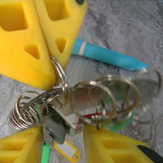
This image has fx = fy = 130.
### If I wanted my jaws lined up with the tube at (x=106, y=56), how far would I slide sideways?
A: 4.2 inches right B: 4.2 inches left
A: 4.2 inches right

### If I wanted my jaws lined up with the green tag at (x=45, y=153), how far would I slide sideways?
A: 1.0 inches left B: 1.0 inches right
A: 1.0 inches left

### Given the wrist camera frame, should the end effector be moved up or down to point directly at the green tag at (x=45, y=153)?
A: up B: down
B: down

### remaining TCP advance to the tube at (x=106, y=56)?
A: 9.7 inches B: 14.3 inches
A: 9.7 inches

### If the hand keeps moving straight where it points, how far until the fingertips are level with the green tag at (x=45, y=153)?
A: 0.8 inches B: 2.5 inches C: 0.4 inches D: 1.4 inches
B: 2.5 inches

